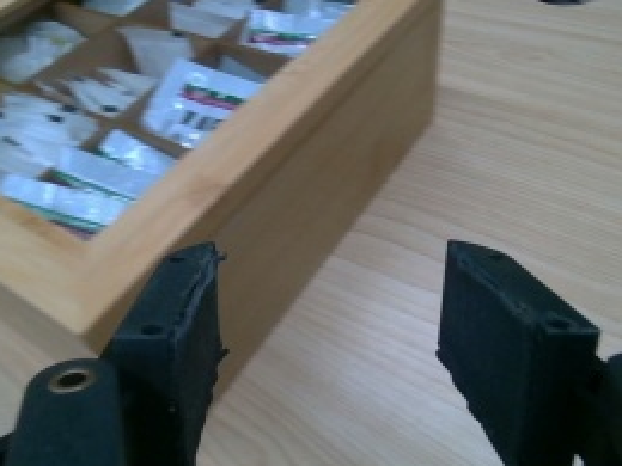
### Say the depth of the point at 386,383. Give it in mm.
205mm.

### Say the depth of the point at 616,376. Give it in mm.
Estimated at 66mm.

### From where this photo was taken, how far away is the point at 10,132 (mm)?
About 225mm.

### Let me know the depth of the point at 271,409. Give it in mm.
About 202mm.

